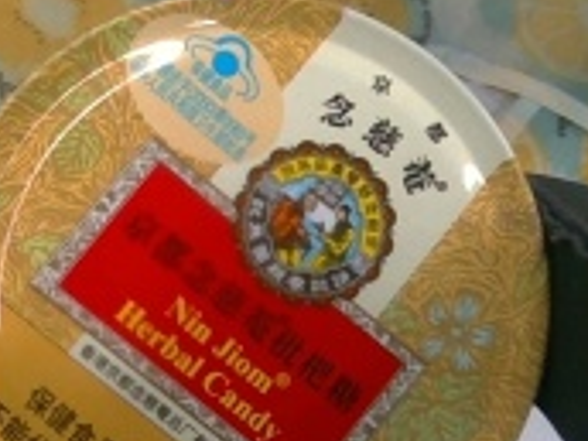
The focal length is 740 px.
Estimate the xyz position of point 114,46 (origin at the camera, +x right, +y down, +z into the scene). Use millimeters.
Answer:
(-19, -18, 76)

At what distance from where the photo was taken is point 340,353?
0.253 ft

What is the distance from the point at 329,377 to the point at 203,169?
0.025 metres

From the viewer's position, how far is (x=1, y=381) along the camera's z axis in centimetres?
6.9

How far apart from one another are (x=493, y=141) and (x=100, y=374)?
0.048m

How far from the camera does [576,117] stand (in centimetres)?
26.0

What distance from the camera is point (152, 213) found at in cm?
7.4

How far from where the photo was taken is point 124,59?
7.6cm

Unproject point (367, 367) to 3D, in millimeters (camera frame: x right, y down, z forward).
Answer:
(7, 15, 78)

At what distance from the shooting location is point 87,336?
0.071 meters

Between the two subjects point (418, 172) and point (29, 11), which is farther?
point (29, 11)

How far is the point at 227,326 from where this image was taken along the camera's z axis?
7.5 cm

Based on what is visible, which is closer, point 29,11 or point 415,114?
point 415,114

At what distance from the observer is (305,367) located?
76mm

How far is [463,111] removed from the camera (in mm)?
83

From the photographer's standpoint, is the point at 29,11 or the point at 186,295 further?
the point at 29,11

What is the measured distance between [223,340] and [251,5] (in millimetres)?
35

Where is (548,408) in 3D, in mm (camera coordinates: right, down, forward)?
(29, 22, 89)

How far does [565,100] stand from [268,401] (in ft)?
0.701

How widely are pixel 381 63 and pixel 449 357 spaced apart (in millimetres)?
32

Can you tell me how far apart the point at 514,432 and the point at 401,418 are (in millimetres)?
12
